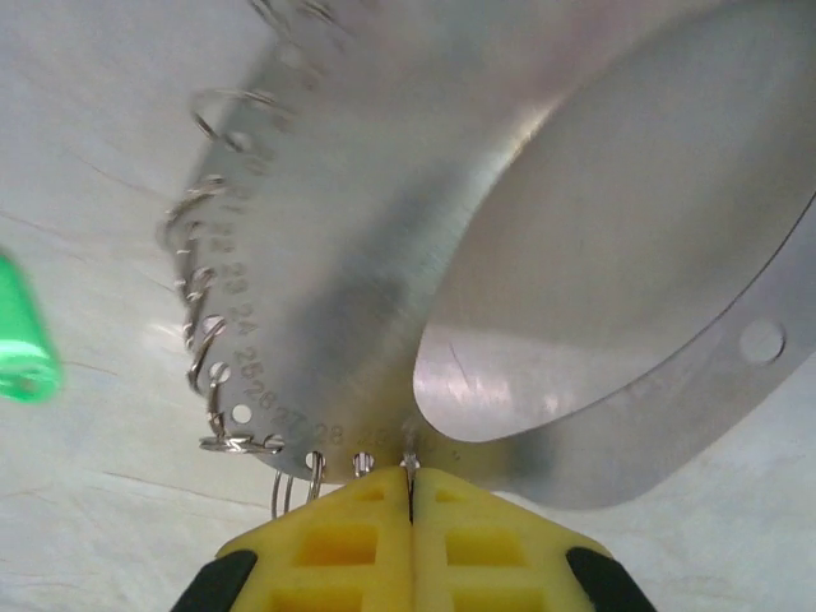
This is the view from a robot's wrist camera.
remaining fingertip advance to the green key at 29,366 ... 6 cm
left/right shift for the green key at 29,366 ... Left 11 cm
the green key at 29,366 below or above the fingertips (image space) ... Above
